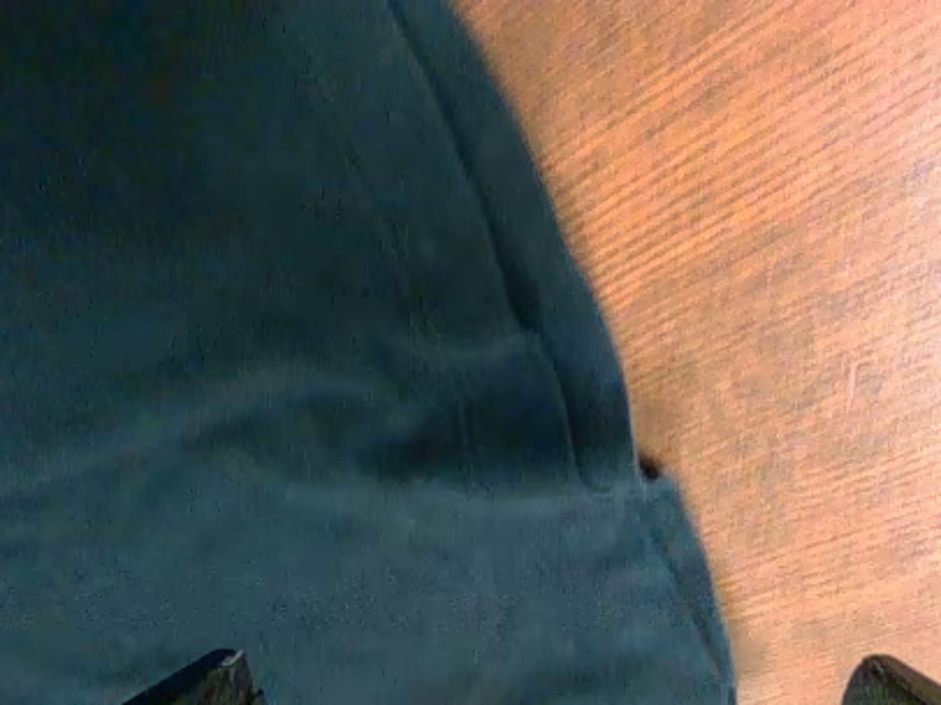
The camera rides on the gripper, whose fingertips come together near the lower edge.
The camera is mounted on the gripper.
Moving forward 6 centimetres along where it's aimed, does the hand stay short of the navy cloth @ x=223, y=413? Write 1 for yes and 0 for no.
1
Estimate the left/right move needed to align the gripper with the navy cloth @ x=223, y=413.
0.079 metres to the left
